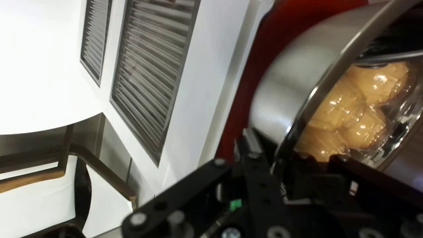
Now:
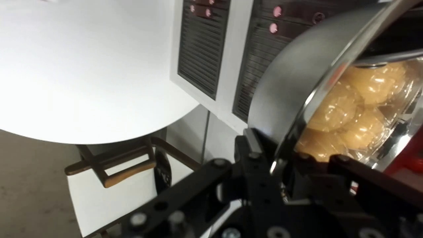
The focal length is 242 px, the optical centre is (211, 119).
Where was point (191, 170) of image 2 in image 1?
[111, 186]
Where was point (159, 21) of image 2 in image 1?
out of view
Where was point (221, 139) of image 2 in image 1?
hidden
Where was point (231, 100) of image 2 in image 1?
[111, 85]
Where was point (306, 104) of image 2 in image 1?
moved
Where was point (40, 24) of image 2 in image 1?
out of view
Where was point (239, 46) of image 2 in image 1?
[121, 16]
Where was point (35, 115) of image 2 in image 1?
out of view
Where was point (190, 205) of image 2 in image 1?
on the gripper
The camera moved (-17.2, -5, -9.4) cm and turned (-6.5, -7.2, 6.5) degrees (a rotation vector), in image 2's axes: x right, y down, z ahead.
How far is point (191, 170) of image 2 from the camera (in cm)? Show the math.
Same point in image 1: (111, 186)
Lens distortion: small
Corrected for the turn = (111, 186) rotated by (6.5, 7.2, -6.5) degrees = (153, 164)
Shift in x = 153 - 191 = -38 px
Pixels from centre = 153 - 211 = -58 px
Depth = (focal length × move right - pixels from centre × move ahead) / shift = (242 × (-17.2) - (-58) × (-9.4)) / (-38) = (-4162.4 - 545.2) / (-38) = -4707.6 / (-38) = 123.9 cm
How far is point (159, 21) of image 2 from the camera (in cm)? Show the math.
Same point in image 1: out of view, so can't triangulate
Estimated depth ≈ 71.1 cm
